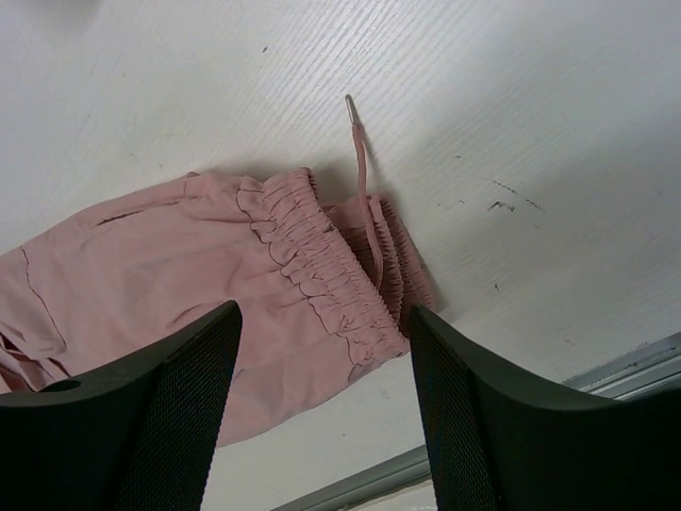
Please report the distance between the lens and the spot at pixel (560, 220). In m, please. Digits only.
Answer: 0.245
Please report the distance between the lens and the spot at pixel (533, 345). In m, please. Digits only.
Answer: 0.282
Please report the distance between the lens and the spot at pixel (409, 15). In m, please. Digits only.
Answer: 0.229
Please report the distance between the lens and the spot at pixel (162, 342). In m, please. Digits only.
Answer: 0.102
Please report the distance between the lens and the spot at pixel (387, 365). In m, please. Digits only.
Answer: 0.329
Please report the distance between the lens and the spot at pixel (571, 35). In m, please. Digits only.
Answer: 0.209
